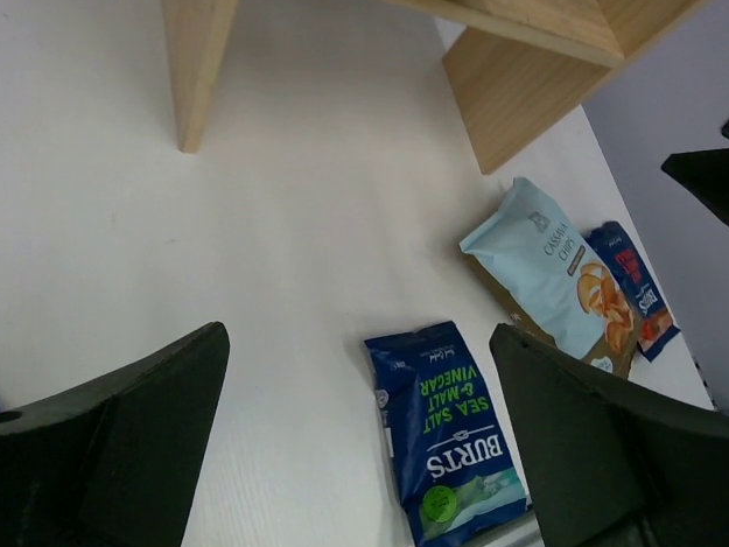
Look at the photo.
Query: Tell me by how much the spot at x=638, y=208 is farther from the camera than the spot at x=42, y=105. Use mm. Number only.
Result: 433
Query: In terms of distance from the camera, does the spot at x=1, y=383 exceed the green-lettered bag? (yes/no)
(Use can't see it if it's out of view.)
Result: no
